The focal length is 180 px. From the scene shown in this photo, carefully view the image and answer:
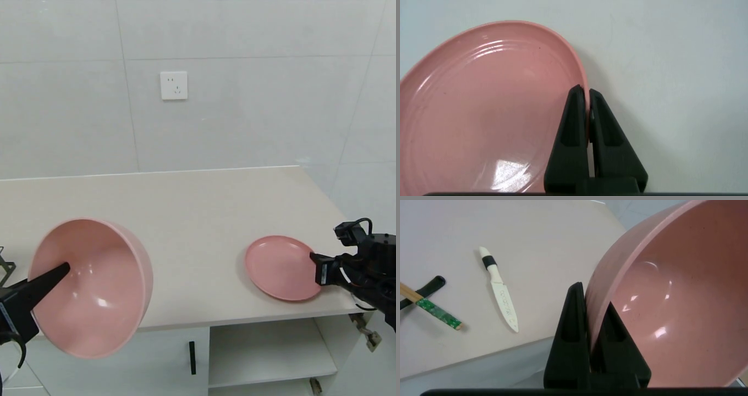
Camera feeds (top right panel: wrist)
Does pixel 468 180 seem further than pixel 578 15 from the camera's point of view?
No

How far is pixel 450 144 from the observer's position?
142mm

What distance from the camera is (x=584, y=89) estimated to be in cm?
11.5

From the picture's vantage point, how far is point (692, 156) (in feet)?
0.37

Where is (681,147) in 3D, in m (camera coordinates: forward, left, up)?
(0.117, -0.072, -0.032)

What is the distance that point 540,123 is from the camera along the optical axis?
139mm

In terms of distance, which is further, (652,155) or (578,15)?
(578,15)

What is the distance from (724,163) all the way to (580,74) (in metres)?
0.10

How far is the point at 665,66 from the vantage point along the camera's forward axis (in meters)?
0.14

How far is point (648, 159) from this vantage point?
0.383 ft

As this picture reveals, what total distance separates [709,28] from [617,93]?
0.10m

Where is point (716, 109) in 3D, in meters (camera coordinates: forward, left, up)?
(0.123, -0.100, -0.008)

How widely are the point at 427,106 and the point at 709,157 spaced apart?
22.1 cm

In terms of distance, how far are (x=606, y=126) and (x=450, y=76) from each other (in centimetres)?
15.4

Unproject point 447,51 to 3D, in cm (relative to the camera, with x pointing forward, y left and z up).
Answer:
(16.4, 11.7, 4.4)

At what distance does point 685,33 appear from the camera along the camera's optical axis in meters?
0.15

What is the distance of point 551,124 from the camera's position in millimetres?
137

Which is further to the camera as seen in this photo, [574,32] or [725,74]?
[574,32]

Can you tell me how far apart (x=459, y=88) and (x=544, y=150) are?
9.9 centimetres

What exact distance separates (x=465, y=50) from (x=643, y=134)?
0.567 feet

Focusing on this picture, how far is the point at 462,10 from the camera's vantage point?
0.22 m
